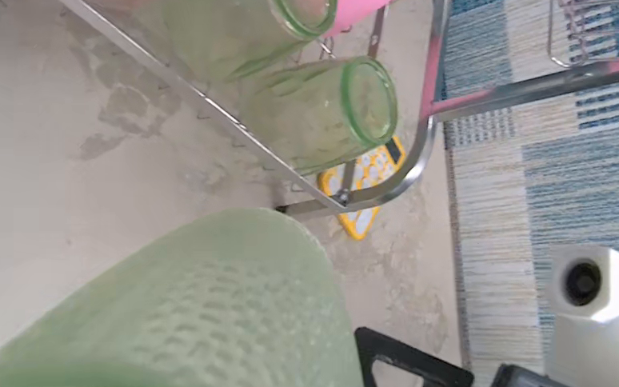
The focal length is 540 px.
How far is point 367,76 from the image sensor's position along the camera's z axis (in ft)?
1.254

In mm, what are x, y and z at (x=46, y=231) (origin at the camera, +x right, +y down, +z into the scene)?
(-158, 21, 350)

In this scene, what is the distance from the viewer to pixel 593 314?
0.228 metres

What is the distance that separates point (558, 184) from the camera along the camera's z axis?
721 mm

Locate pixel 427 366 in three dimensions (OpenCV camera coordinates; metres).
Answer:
(0.054, 0.074, 0.242)

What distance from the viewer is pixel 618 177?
0.667 metres

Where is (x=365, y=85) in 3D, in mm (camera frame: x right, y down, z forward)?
(41, -72, 379)

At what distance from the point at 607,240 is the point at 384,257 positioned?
0.310m

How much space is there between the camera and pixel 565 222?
71.0 cm

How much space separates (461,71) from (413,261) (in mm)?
325

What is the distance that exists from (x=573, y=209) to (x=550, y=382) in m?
0.615

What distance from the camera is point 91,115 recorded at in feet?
1.247

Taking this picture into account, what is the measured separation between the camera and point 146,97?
414 mm

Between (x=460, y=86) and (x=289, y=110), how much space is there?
520mm

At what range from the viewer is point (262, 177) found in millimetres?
493

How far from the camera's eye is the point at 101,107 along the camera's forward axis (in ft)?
1.265
